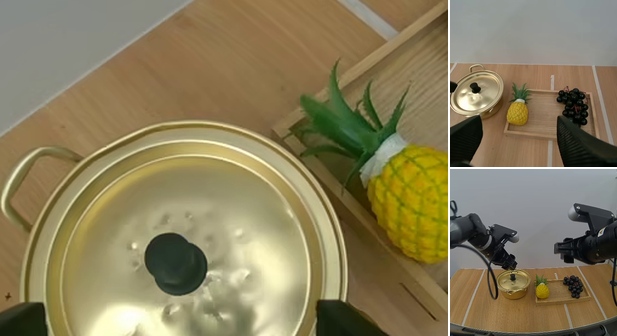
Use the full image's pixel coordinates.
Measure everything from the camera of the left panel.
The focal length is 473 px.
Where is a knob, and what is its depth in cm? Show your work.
Position in the image: (176, 262)
Opposite edges: (155, 283), (194, 244)
Span in the image = sqrt((194 - 155)**2 + (283 - 244)**2) = 55 px
Real span ~ 2.5 cm
Depth = focal length * real span / span in the image = 473 * 2.5 / 55 = 21.5 cm
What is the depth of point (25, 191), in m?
0.353
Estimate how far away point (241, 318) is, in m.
0.232
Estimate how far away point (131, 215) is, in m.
0.257
